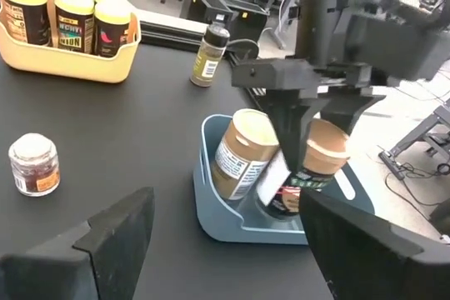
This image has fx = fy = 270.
Q: Relative to the blue bin @ x=237, y=223, is the tan lid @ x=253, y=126 up or down in the image?
A: up
Q: Moving the jar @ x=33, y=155 toward the tan lid: is that a move to the left or to the right in this view?
A: right
Q: If I jog the gripper right, will it be heading toward the blue bin @ x=237, y=223? True or false?
A: true
Q: Does a forward move of 40cm take the gripper's fingertips past the tan lid? True or false?
A: true
